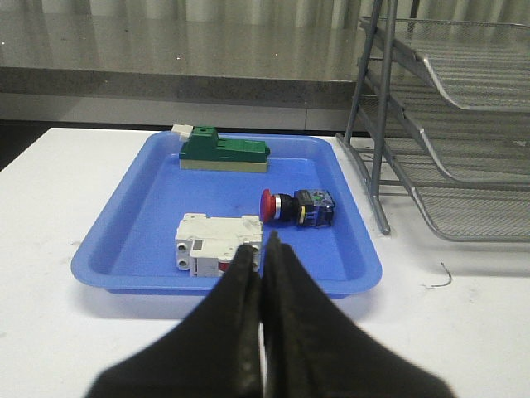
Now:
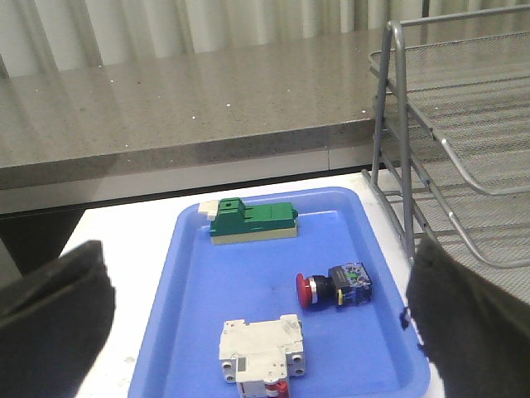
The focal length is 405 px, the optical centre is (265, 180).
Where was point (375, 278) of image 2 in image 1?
[338, 205]
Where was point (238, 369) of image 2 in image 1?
[194, 248]
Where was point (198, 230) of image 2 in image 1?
[167, 157]
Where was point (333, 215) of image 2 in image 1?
[305, 162]
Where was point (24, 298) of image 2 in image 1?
on the gripper
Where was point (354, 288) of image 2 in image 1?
[316, 208]
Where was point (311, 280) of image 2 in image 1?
[277, 197]
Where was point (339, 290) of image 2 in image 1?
[302, 207]
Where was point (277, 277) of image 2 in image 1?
[242, 200]
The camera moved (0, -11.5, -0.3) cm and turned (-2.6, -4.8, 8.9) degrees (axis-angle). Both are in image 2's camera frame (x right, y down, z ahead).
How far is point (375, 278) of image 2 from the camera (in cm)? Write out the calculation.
Same point in image 1: (338, 205)
Lens distortion: small
Without the rotation = (338, 205) rotated by (2.6, 4.8, -8.9) degrees = (375, 172)
Shift in y = 172 - 278 = -106 px
Pixels from centre = 172 - 180 = -8 px
Depth = (focal length · move down - pixels from centre · move ahead) / shift = (405 · (-11.5) - (-8) · (-0.3)) / (-106) = (-4657.5 - 2.4) / (-106) = -4659.9 / (-106) = 44.0 cm
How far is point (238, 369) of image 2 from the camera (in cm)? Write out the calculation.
Same point in image 1: (194, 248)
Lens distortion: small
Without the rotation = (194, 248) rotated by (2.6, 4.8, -8.9) degrees = (239, 236)
Shift in y = 236 - 369 = -133 px
Pixels from centre = 236 - 180 = 56 px
Depth = (focal length · move down - pixels from centre · move ahead) / shift = (405 · (-11.5) - 56 · (-0.3)) / (-133) = (-4657.5 - (-16.8)) / (-133) = -4640.7 / (-133) = 34.9 cm
